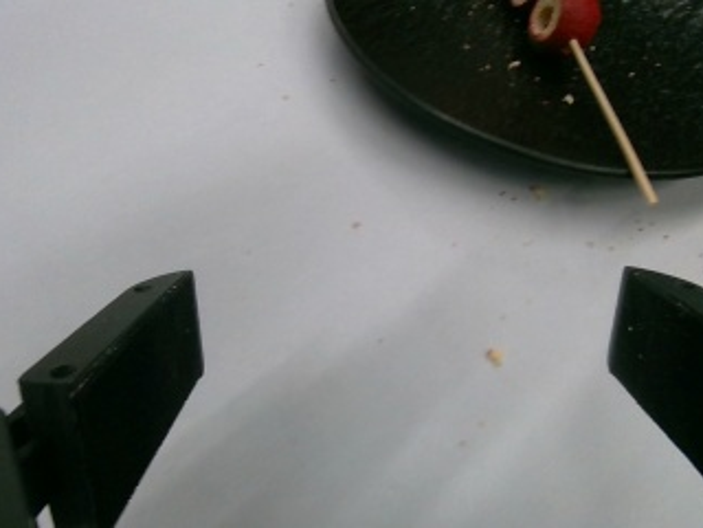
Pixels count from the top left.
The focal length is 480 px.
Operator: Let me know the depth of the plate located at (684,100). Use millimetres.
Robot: 199 millimetres
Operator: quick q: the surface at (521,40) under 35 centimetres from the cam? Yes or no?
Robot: yes
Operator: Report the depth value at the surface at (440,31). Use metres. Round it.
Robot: 0.21 metres
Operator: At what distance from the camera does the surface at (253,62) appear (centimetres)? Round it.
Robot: 21 centimetres
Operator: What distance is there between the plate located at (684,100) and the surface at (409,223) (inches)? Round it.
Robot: 5 inches
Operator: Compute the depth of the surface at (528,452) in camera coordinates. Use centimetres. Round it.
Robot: 13 centimetres
